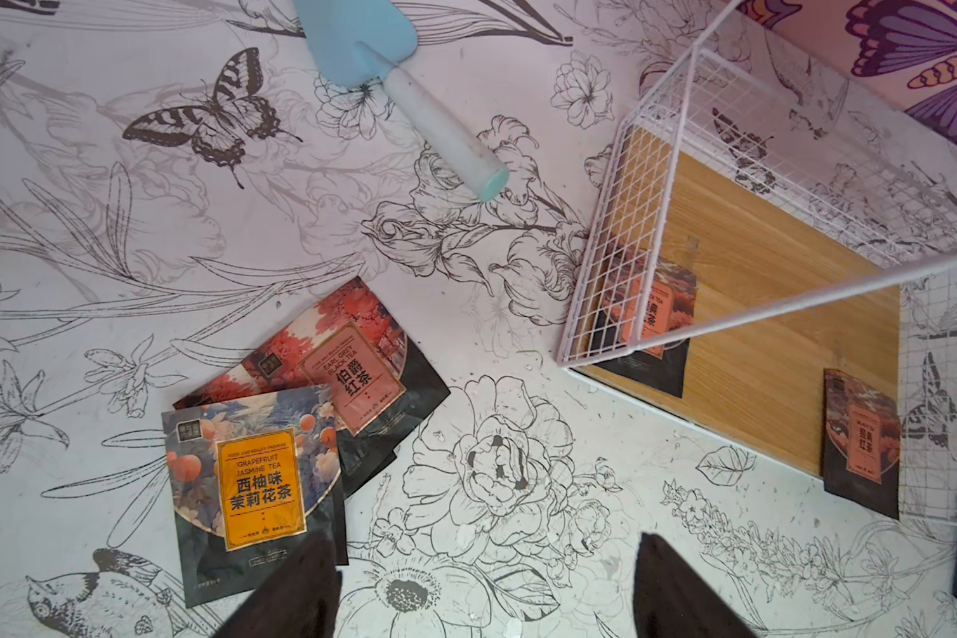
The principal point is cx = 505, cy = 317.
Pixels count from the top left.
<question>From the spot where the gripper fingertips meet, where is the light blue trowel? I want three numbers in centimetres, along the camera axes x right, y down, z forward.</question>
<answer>-8.6, -22.8, 19.7</answer>
